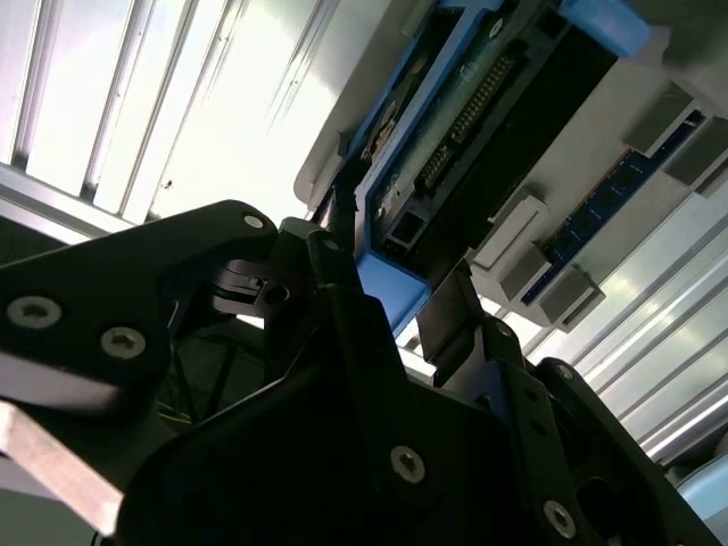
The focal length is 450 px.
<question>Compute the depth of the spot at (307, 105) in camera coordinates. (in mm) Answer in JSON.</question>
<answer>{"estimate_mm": 252}</answer>
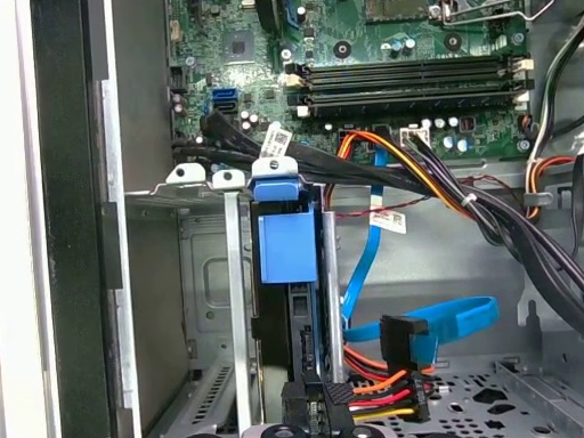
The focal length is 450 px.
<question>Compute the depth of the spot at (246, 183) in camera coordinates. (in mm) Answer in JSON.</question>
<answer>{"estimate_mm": 173}</answer>
